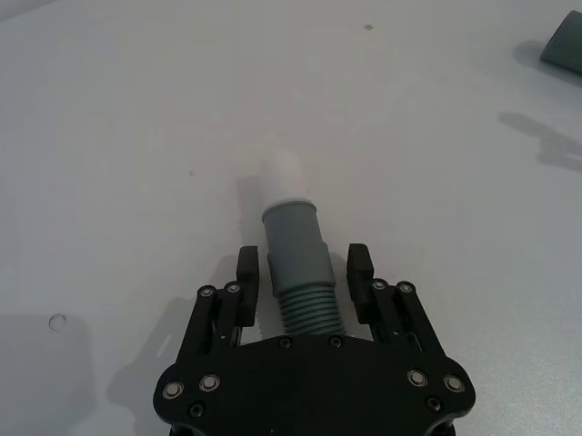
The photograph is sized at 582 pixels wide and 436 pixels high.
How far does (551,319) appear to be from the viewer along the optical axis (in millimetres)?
165

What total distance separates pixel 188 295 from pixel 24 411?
7.0 cm

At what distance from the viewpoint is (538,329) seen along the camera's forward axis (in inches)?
6.37

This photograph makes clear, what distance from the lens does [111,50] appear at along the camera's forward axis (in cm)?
21.6

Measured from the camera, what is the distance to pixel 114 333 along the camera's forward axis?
0.15 m

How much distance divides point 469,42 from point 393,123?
0.11 metres

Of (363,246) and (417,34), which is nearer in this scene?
(363,246)

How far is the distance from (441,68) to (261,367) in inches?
8.74

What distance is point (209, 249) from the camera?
16.8 cm

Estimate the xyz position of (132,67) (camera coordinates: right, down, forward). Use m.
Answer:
(-0.094, -0.090, 0.210)

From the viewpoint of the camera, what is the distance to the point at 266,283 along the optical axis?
168 millimetres

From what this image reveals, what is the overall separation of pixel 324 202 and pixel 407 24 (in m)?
0.16

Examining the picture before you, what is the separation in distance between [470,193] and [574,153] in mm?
85

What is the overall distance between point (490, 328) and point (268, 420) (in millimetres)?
118

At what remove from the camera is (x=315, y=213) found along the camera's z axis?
0.16m

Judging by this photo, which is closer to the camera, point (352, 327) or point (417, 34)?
point (352, 327)

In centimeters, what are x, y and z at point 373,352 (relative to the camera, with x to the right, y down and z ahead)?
(2.4, 3.9, 10.5)

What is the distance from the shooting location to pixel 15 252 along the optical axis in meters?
0.16

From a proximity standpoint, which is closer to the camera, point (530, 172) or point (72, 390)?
point (72, 390)

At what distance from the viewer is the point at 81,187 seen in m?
0.17

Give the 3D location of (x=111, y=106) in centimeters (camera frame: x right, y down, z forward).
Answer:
(-9.9, -6.3, 19.7)
